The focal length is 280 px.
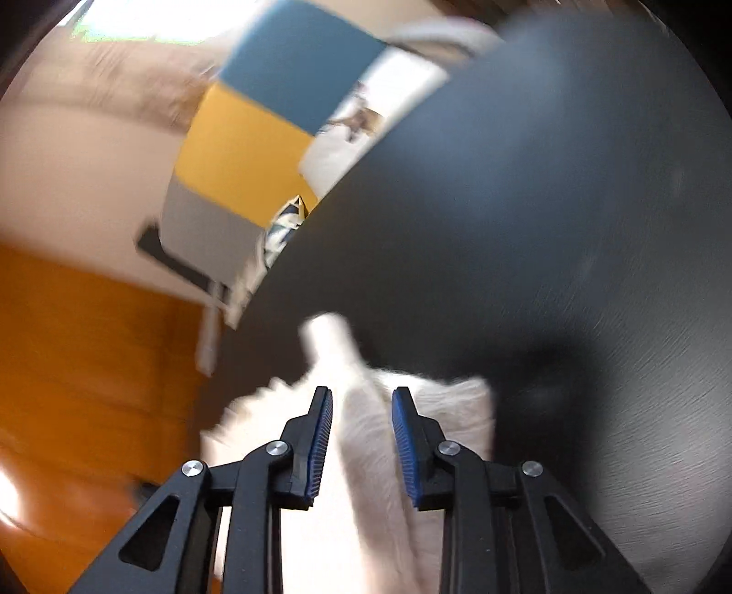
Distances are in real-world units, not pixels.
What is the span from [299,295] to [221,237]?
823 mm

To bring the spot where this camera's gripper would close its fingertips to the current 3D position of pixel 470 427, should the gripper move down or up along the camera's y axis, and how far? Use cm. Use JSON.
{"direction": "down", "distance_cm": 2.1}

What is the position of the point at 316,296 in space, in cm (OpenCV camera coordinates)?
(-4.7, -2.4, 30.4)

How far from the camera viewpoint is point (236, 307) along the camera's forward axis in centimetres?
86.0

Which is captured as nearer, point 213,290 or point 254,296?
point 254,296

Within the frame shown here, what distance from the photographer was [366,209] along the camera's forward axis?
0.274m

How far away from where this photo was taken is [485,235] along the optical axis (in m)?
0.161

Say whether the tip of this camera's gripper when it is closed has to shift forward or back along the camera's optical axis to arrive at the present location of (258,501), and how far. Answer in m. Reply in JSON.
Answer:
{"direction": "back", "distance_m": 0.074}

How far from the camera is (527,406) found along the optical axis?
0.116 meters

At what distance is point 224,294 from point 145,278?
2.322 ft

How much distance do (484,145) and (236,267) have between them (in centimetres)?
108.7

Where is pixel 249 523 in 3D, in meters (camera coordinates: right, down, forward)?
(-0.025, 0.047, 0.049)

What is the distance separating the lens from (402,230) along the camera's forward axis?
223 millimetres

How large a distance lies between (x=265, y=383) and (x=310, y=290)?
0.462 feet

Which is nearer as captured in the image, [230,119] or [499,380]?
[499,380]

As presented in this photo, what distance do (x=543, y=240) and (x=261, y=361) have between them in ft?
1.189

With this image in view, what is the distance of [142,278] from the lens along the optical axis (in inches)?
51.60

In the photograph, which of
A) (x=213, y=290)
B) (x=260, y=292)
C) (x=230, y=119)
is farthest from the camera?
(x=213, y=290)

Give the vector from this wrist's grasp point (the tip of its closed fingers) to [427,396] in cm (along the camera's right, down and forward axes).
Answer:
(3.8, 0.8, 2.5)

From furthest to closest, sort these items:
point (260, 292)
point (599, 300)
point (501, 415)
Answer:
1. point (260, 292)
2. point (501, 415)
3. point (599, 300)

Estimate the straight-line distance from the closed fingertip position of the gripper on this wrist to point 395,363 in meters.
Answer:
0.067

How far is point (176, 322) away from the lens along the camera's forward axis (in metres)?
1.415

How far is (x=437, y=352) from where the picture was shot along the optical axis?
0.552ft

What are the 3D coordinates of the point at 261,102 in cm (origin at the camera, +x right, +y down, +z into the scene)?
(-28.9, -63.7, 61.1)

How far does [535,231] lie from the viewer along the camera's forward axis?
0.438ft

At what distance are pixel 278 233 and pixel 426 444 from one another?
0.804m

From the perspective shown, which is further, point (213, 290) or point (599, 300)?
point (213, 290)
